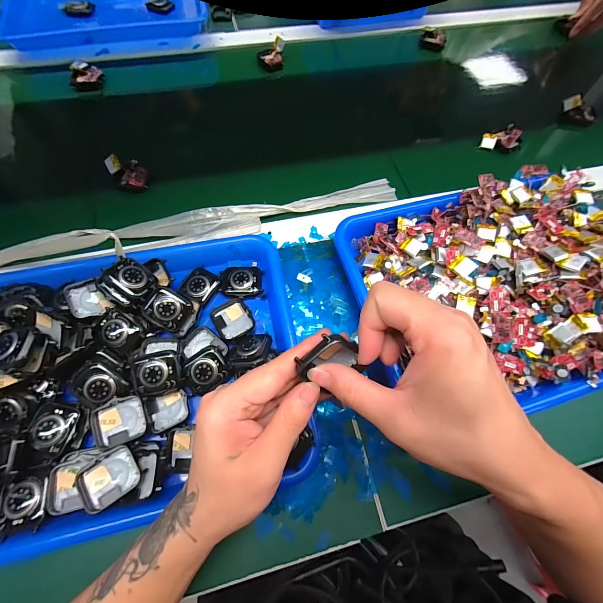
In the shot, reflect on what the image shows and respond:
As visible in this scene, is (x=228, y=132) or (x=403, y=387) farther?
(x=228, y=132)

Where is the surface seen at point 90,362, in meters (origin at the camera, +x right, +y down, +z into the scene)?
(-0.190, 0.055, 0.269)

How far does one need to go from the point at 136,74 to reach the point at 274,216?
1.296ft

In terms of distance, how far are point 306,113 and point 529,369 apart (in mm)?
992

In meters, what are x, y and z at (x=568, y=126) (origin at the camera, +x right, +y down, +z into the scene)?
(0.445, -0.291, 0.499)

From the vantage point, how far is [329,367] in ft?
0.607

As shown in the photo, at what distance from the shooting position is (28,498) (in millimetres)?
235

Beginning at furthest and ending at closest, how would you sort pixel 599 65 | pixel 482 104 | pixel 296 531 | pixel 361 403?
pixel 482 104, pixel 599 65, pixel 296 531, pixel 361 403

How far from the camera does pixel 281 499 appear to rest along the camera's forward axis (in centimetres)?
26.6

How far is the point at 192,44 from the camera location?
1.717ft

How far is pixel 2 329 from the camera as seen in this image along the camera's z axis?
0.892 feet

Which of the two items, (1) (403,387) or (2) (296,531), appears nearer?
(1) (403,387)

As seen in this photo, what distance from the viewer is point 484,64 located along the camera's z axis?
100.5cm

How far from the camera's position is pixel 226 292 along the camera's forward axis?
32.6 cm

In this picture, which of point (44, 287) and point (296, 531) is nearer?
point (296, 531)

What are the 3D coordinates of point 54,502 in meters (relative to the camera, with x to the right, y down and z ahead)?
(-0.194, 0.158, 0.235)

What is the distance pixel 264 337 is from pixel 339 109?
935mm

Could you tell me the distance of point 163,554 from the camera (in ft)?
0.587

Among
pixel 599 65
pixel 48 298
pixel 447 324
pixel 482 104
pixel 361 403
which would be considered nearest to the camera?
pixel 447 324

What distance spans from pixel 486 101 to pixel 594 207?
963mm

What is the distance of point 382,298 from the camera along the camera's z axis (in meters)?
0.162

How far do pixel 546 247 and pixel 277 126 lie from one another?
3.086 feet

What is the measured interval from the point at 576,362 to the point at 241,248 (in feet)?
1.172
